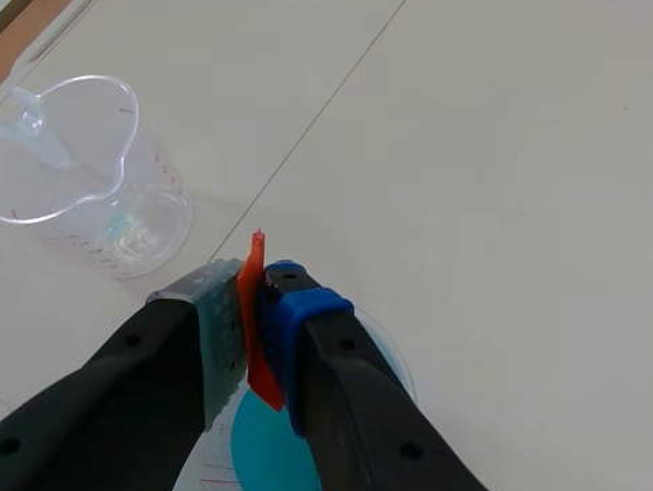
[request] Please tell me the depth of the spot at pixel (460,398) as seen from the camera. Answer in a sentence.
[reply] The camera's distance to the spot at pixel (460,398) comes out to 25.1 centimetres.
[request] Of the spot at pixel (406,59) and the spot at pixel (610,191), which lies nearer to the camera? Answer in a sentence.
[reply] The spot at pixel (406,59) and the spot at pixel (610,191) differ in depth, and the closer of them is the spot at pixel (610,191).
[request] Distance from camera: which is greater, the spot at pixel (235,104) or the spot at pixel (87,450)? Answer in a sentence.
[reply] For the spot at pixel (235,104) versus the spot at pixel (87,450), the deeper object is the spot at pixel (235,104).
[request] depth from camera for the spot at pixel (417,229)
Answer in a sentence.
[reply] From the viewpoint of this photo, the spot at pixel (417,229) is 29.6 centimetres away.
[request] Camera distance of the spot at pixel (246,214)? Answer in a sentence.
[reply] From the lens, the spot at pixel (246,214) is about 32.3 centimetres away.
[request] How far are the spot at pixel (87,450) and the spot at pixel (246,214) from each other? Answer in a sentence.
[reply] The straight-line distance between the spot at pixel (87,450) and the spot at pixel (246,214) is 26.1 centimetres.
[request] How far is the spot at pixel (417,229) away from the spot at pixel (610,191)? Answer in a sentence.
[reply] The distance of the spot at pixel (417,229) from the spot at pixel (610,191) is about 10.0 centimetres.
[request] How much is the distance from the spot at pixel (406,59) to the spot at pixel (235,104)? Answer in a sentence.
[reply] Measured in 3D, the distance from the spot at pixel (406,59) to the spot at pixel (235,104) is 11.8 centimetres.
